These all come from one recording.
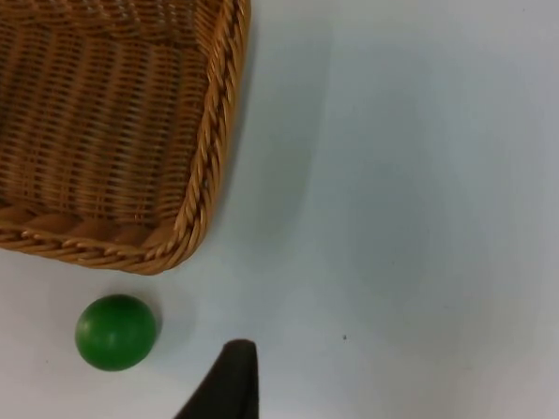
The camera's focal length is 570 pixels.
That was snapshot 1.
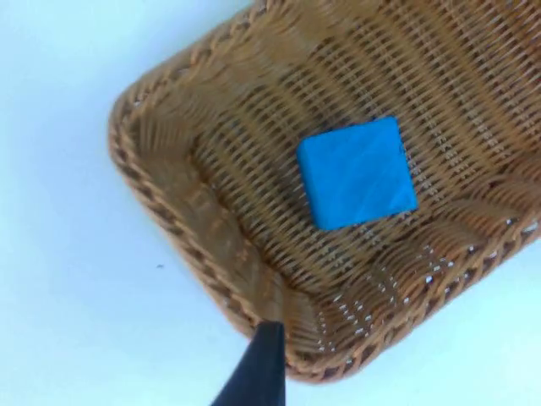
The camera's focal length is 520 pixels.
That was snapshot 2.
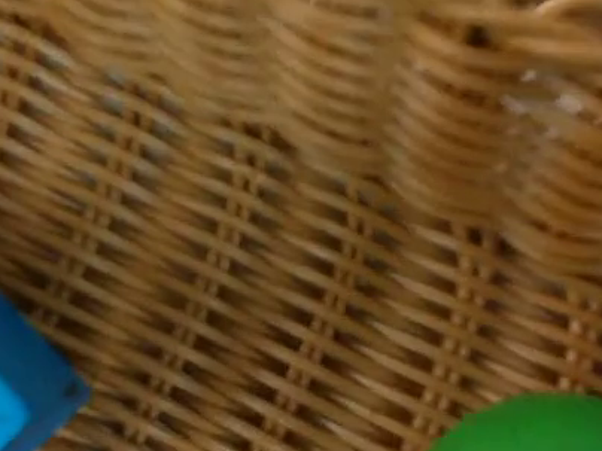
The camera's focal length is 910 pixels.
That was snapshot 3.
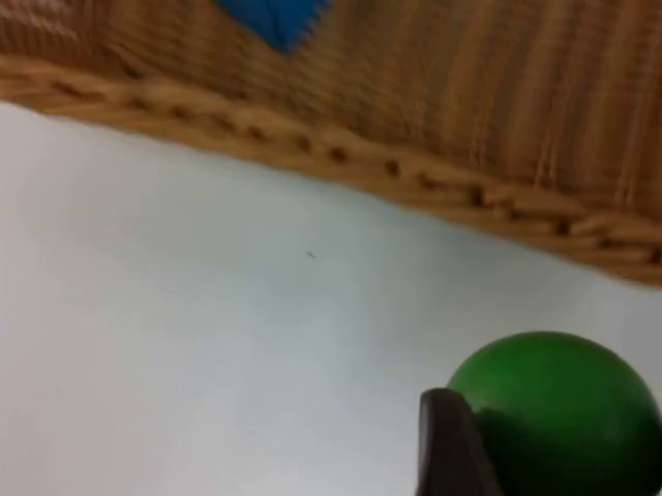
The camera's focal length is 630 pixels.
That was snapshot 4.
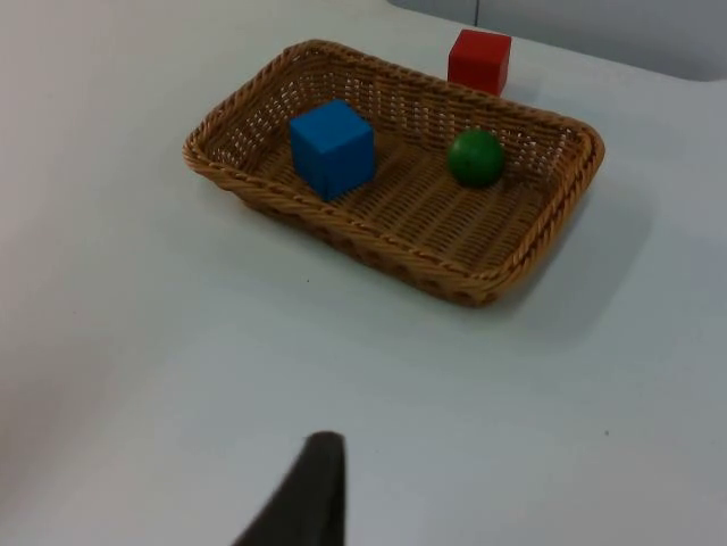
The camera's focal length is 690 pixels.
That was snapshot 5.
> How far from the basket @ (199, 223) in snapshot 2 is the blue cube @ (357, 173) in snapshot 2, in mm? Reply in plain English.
Looks like 91 millimeters.
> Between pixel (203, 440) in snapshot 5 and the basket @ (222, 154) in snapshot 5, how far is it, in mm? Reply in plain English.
About 244 millimeters.
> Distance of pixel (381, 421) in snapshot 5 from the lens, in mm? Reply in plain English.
Its depth is about 445 millimeters.
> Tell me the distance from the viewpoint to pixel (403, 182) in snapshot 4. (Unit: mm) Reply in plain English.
Looks like 173 millimeters.
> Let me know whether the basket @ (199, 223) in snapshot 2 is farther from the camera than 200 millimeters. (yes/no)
Yes
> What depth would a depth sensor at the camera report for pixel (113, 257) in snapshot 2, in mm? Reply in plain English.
It's about 339 millimeters away.
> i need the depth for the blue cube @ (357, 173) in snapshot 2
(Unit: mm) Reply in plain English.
270 millimeters, roughly.
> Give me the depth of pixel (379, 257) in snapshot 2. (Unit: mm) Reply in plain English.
324 millimeters, roughly.
